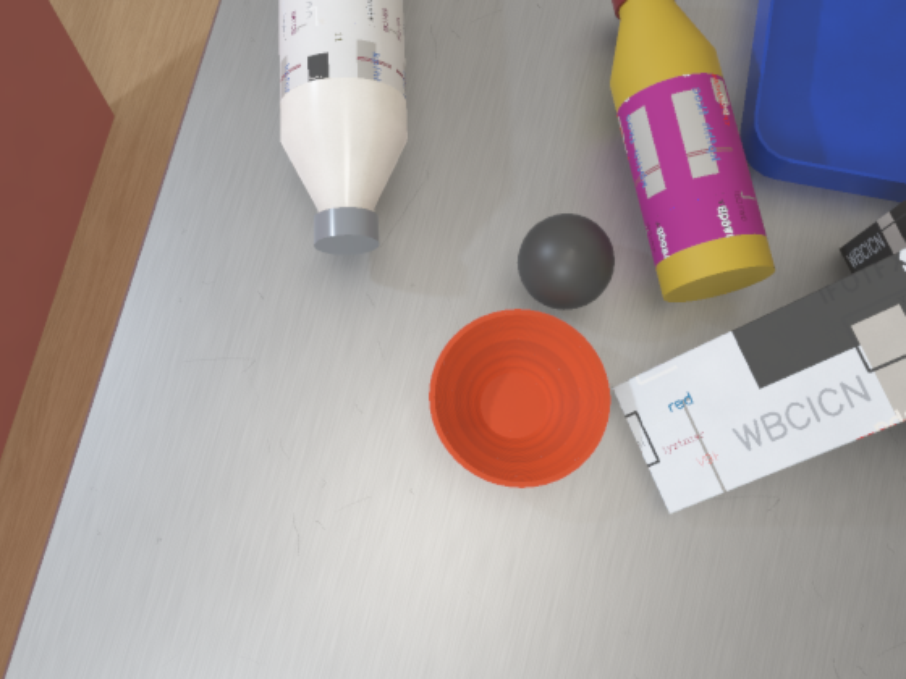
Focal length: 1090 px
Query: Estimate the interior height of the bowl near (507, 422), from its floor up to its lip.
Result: 2 cm
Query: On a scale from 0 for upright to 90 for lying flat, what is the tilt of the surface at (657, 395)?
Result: 57°
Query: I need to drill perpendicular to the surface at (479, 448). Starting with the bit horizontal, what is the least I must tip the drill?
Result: 46°
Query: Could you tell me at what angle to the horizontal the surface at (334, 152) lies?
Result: 29°
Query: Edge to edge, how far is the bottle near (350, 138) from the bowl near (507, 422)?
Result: 5 cm
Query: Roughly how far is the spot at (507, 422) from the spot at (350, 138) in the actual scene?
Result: 15 cm
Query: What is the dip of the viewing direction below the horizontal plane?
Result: 77°
